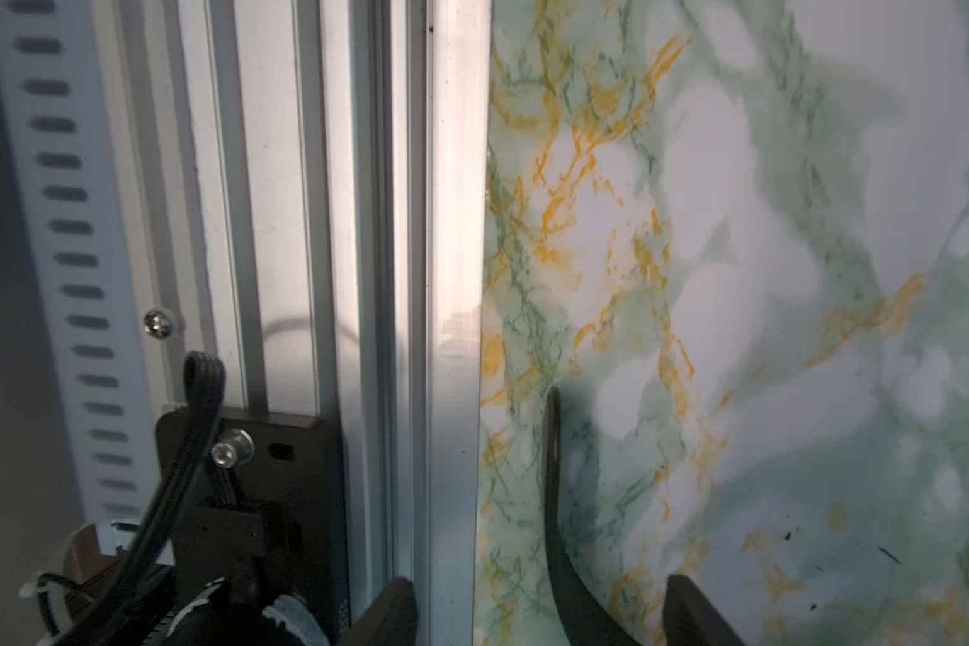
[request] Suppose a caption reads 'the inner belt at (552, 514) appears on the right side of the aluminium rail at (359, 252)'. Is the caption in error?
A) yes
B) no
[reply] B) no
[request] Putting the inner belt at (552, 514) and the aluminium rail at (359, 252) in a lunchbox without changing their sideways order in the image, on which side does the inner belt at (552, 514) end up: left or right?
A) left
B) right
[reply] B) right
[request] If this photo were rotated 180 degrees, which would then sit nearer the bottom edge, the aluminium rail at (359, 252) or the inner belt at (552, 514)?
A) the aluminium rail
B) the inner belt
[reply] A) the aluminium rail
